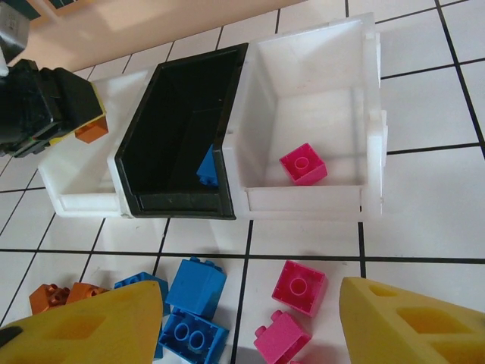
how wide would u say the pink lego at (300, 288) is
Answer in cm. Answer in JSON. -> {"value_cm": 3.5}
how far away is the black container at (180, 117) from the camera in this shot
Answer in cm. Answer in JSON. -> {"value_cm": 38.2}
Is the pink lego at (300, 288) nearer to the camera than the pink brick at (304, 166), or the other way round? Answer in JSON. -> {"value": "pink lego"}
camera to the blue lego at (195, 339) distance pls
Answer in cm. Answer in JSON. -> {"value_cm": 23.4}
